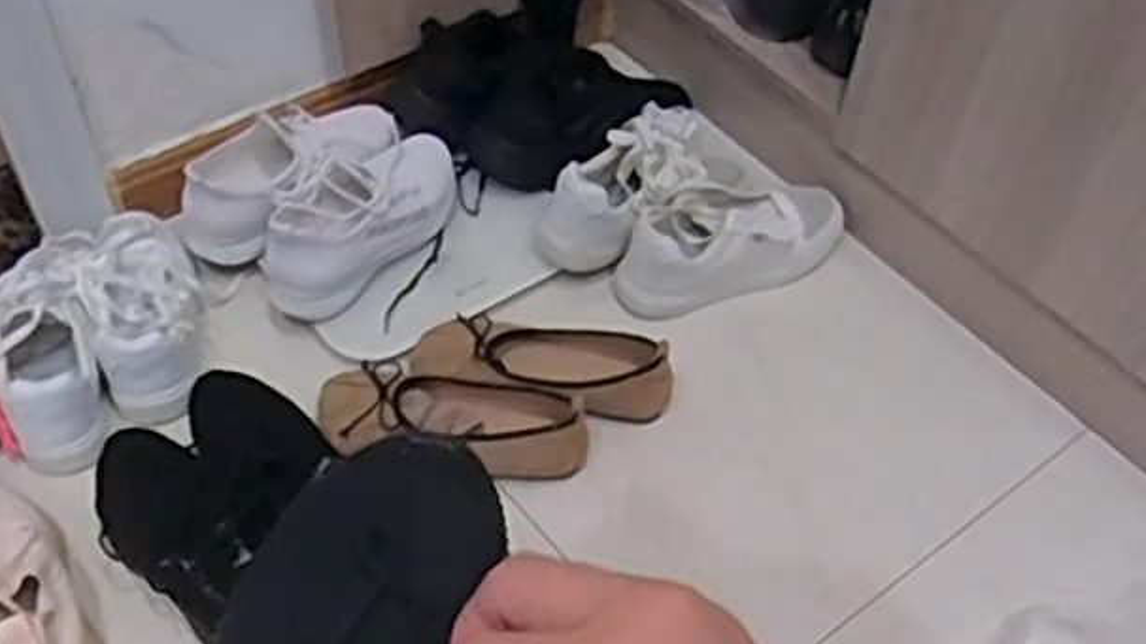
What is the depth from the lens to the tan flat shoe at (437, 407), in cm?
101.0
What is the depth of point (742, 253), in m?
1.11
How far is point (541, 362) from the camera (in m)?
1.02
